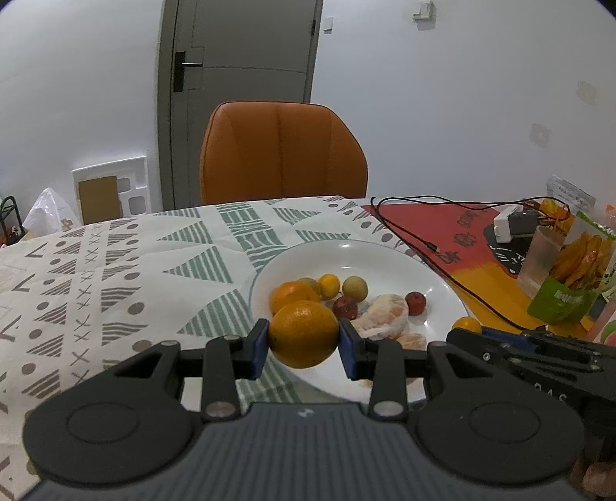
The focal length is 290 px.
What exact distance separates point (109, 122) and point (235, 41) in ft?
2.580

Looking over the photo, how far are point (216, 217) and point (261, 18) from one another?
1436mm

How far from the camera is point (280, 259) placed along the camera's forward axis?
28.4 centimetres

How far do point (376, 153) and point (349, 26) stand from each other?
0.703 metres

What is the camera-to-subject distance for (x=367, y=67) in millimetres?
1049

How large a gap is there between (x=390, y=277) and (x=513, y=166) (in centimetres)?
62.7

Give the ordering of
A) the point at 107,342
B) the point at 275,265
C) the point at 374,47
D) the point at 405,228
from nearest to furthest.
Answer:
1. the point at 107,342
2. the point at 275,265
3. the point at 405,228
4. the point at 374,47

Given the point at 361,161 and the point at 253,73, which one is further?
the point at 253,73

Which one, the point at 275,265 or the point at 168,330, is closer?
the point at 168,330

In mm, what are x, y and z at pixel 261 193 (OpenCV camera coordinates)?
(-111, -161, 705)

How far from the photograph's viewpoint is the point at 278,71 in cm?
136.0

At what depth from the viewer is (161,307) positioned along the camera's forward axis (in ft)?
0.814

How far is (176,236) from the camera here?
35.6cm

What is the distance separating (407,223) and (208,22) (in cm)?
145.0

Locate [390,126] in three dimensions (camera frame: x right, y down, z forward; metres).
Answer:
(0.342, -0.526, 1.034)

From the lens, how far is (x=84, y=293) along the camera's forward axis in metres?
0.241

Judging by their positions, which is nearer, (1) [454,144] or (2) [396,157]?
(1) [454,144]

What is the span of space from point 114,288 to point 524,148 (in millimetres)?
903

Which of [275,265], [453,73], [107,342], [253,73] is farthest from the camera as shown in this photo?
[253,73]

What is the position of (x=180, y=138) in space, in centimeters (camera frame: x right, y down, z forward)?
(-67.2, -63.9, 134.9)

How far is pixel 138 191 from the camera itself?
4.458ft

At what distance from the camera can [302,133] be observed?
72.6cm

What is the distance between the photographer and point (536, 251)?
325 mm
